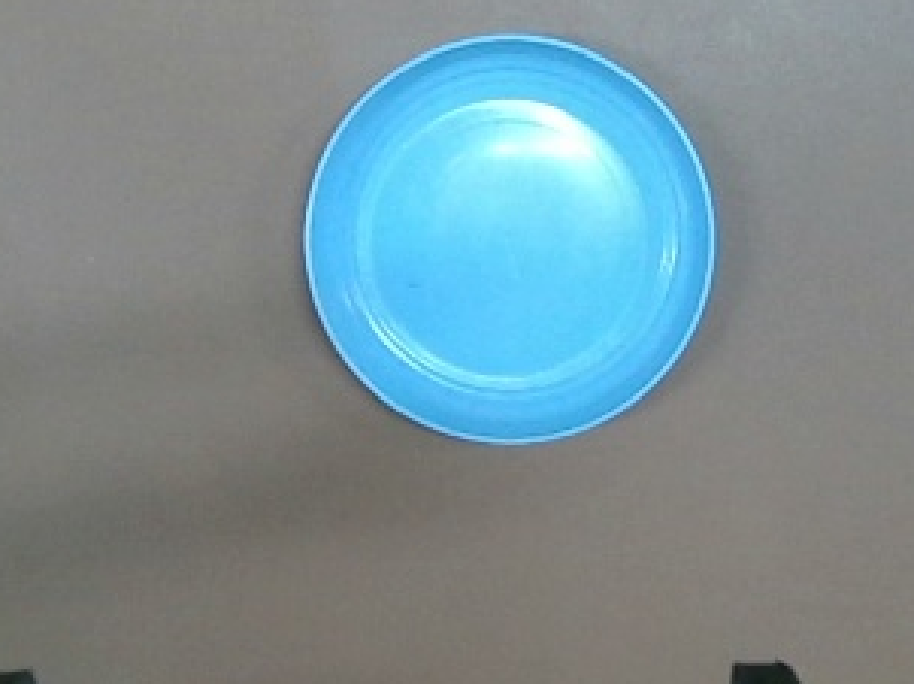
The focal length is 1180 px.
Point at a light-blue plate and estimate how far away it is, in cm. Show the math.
Pixel: (506, 231)
Opposite edges: (509, 37), (509, 443)
Apparent size = 443 - 37 = 406 px
True size: about 19.6 cm
Depth = focal length * true size / apparent size = 1180 * 19.6 / 406 = 57.0 cm
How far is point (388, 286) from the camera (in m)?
0.579
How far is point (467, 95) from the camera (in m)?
0.566
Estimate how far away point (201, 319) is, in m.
0.598
